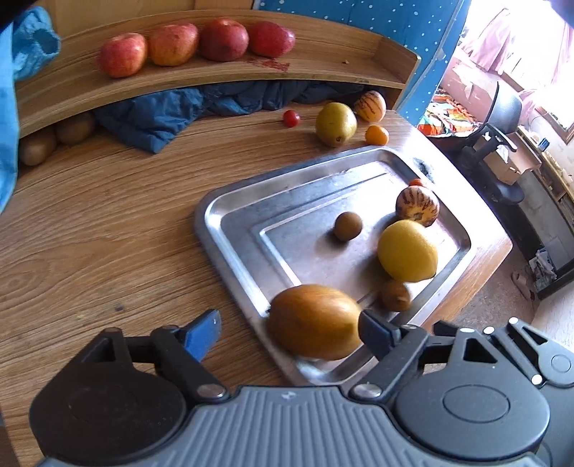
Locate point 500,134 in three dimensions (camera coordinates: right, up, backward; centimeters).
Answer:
(115.6, 62.2, -101.0)

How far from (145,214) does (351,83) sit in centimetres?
39.6

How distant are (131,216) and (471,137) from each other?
6.133 ft

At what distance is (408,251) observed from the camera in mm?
220

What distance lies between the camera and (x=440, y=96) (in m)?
1.837

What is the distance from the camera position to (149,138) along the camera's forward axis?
0.851 feet

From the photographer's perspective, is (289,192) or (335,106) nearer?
(289,192)

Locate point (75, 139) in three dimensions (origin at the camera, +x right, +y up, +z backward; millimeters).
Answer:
(-273, 139, -235)

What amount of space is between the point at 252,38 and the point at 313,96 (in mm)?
143

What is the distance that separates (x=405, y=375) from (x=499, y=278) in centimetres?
192.6

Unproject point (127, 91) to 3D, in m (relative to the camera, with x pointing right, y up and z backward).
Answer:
(-0.184, 0.180, -0.223)

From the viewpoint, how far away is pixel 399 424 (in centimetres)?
4.5

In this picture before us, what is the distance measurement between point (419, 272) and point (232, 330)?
0.558 ft

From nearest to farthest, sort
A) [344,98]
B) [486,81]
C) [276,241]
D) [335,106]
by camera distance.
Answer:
[276,241], [335,106], [344,98], [486,81]

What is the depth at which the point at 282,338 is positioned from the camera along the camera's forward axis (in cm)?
16.9

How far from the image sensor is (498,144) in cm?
105.6

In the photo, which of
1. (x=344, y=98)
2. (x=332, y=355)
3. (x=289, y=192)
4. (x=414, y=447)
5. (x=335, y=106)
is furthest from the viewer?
(x=344, y=98)

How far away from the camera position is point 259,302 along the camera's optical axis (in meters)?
0.200

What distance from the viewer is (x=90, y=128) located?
0.242m

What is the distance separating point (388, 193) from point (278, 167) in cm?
14.4

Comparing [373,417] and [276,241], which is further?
[276,241]

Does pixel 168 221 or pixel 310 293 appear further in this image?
pixel 168 221

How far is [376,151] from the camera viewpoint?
0.349 meters
